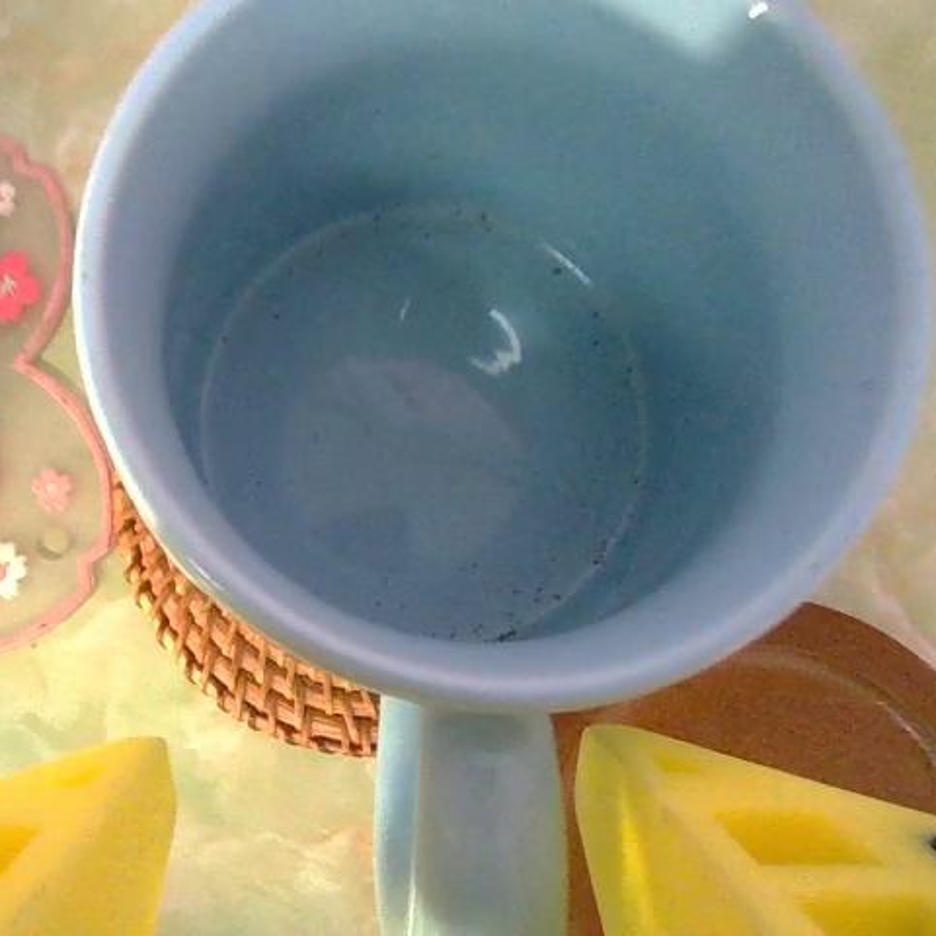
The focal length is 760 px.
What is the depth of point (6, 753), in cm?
15.8
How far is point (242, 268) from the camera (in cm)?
11.9
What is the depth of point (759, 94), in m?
0.086
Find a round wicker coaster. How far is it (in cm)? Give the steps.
Position in the image: (242, 663)
Edges: (121, 553), (366, 758)
Size in pixels = sqrt((366 - 121)^2 + (758 - 553)^2) = 319 px
Actual size: about 6.7 cm
Depth = focal length * actual size / size in pixels = 760 * 6.7 / 319 = 16.0 cm
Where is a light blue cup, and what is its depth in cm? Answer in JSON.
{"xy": [513, 392], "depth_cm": 12.9}
